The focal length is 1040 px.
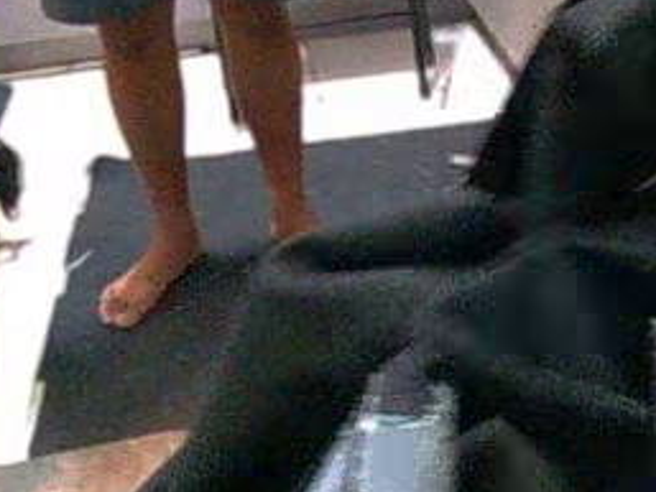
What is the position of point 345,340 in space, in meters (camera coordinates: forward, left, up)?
(0.131, -0.002, -0.012)

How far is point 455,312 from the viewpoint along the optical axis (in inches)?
4.52

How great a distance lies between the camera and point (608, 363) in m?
0.115

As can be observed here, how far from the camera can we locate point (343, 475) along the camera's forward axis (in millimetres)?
88

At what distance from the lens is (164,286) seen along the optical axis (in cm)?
152.5

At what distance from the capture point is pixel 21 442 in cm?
128.4

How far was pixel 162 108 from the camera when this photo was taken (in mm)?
1435

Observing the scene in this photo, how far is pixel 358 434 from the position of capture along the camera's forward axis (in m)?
0.093

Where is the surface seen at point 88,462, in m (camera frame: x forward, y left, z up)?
(1.243, 0.278, -0.254)

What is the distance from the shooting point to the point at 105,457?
1.249 metres

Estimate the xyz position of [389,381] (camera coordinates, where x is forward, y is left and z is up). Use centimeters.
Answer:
(10.2, -0.6, -1.3)

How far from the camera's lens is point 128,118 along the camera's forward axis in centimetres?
143.9
